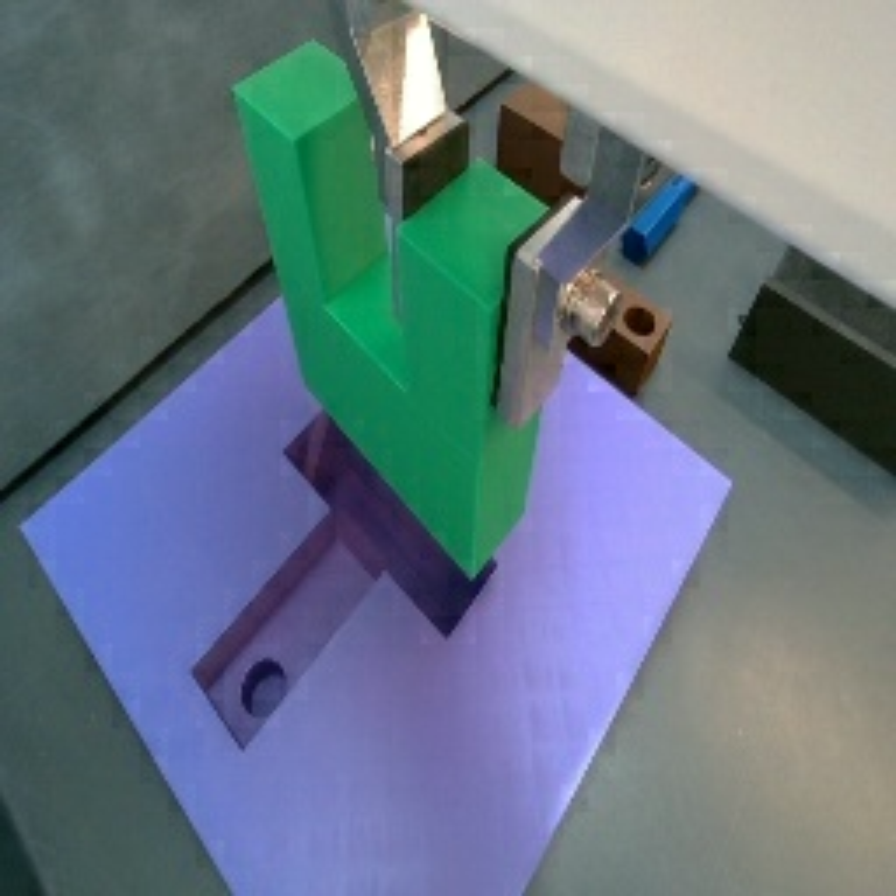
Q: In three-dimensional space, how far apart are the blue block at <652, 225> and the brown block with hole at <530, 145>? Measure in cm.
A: 12.5
